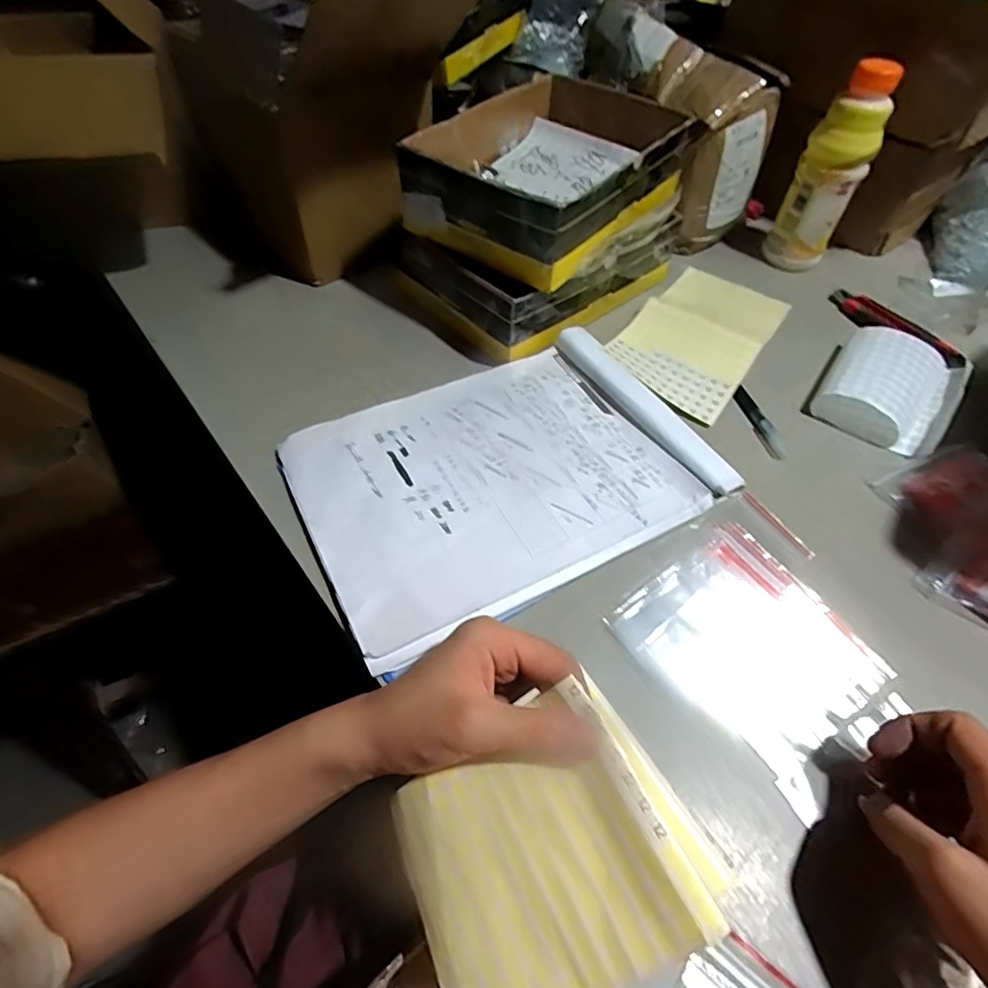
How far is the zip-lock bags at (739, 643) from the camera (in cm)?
36.9
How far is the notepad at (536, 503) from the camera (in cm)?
43.5
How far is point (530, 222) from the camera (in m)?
0.491
